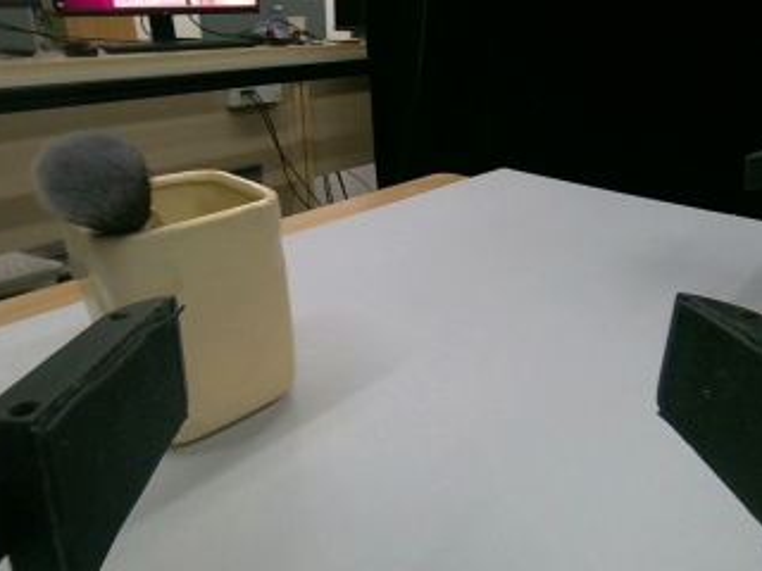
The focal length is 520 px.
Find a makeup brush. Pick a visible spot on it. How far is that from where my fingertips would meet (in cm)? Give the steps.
Where the fingertips would meet: at (412, 315), depth ≈ 11.2 cm
Makeup brush: at (91, 174), depth ≈ 16.6 cm
Forward = object depth - fingertip depth = 16.6 - 11.2 = 5.4 cm
Right of the fingertips ≈ -9.8 cm
Down from the fingertips ≈ -4.2 cm
Total distance = √(forward² + right² + down²) = √(5.4² + (-9.8)² + (-4.2)²) = 12.0 cm
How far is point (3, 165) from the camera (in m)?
1.193
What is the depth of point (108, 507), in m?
0.070
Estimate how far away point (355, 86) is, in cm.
177.3
